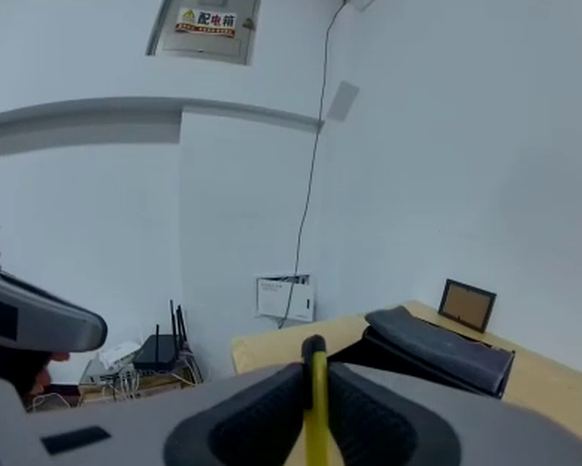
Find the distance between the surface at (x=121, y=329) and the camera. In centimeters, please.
94 centimeters

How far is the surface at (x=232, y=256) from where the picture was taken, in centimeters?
103 centimeters

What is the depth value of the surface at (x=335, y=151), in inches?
44 inches

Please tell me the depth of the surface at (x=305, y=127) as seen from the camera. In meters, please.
1.09 meters

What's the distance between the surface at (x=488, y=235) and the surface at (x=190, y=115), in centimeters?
116 centimeters

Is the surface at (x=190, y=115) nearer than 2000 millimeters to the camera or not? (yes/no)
Yes

